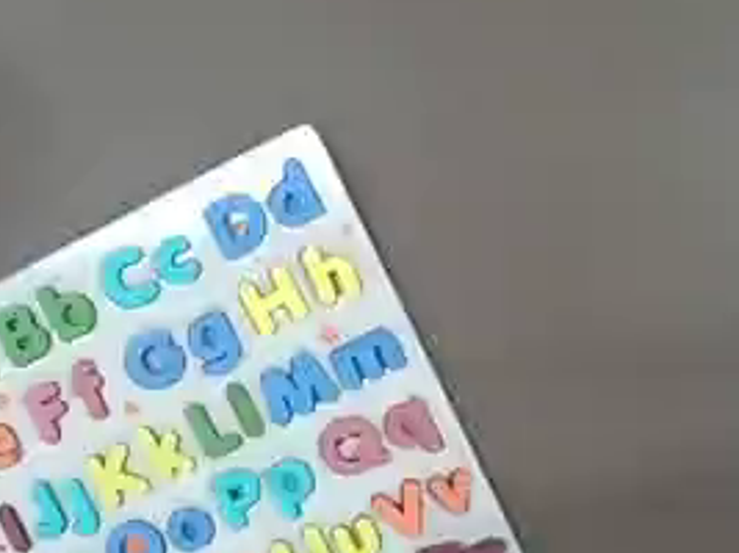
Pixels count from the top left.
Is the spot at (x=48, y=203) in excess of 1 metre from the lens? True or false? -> false
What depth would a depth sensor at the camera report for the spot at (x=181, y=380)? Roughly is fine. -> roughly 0.61 metres
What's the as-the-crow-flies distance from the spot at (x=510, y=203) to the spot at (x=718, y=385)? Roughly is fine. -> roughly 0.16 metres
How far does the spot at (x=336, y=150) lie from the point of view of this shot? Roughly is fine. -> roughly 0.61 metres
